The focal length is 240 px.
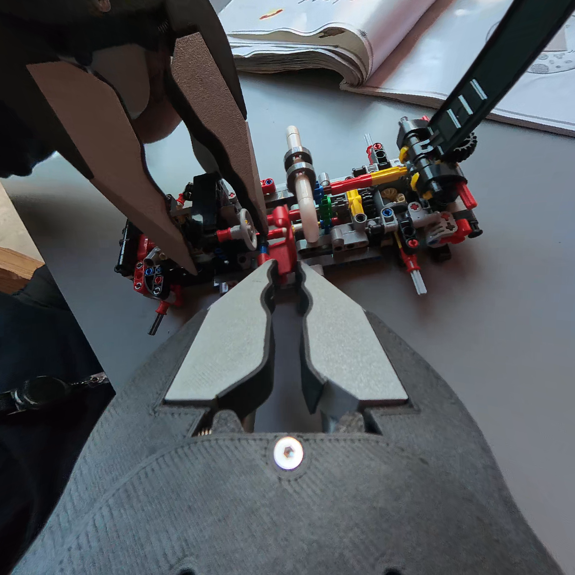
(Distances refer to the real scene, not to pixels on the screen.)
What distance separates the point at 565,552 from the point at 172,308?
241 mm

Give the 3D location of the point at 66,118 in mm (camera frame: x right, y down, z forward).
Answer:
(-91, -69, 99)

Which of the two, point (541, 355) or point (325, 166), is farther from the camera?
point (325, 166)

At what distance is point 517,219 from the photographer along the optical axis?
159mm

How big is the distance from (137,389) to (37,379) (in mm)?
189

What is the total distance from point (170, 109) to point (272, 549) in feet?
0.68

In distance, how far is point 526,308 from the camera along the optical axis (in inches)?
5.47

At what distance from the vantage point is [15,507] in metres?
0.15

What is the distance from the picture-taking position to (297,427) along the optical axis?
13.9 cm

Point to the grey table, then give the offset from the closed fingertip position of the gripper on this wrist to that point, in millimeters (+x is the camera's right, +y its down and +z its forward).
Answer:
(466, 342), offset (103, 46, -14)

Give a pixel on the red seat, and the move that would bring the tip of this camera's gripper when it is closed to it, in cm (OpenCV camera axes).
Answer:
[283, 249], offset (-0.2, -0.9, -0.9)

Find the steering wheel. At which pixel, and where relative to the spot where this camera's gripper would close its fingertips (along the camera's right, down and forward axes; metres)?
[247, 230], offset (-0.022, -0.018, -0.019)

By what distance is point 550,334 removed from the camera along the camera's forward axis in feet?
0.43

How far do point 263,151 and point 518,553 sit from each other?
0.863 ft

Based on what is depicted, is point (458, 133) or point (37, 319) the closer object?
point (458, 133)

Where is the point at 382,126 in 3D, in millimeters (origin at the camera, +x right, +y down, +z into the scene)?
(84, -142, 212)

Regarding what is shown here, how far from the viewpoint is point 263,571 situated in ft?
0.12

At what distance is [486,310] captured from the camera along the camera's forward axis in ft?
0.47

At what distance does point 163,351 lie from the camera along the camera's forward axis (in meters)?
0.08

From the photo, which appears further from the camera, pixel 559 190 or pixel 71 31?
pixel 559 190
